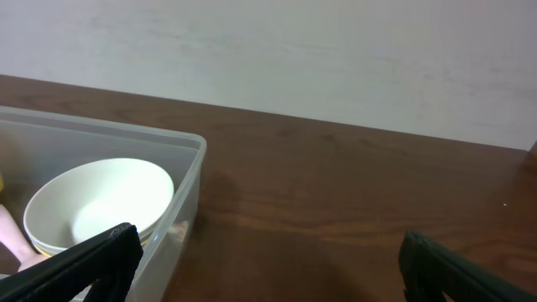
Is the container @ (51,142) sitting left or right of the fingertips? left
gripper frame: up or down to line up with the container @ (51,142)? down
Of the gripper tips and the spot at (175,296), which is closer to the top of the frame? the gripper tips
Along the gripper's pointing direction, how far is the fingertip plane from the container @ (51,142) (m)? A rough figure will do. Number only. 0.21
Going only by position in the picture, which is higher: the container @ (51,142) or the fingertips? the container @ (51,142)
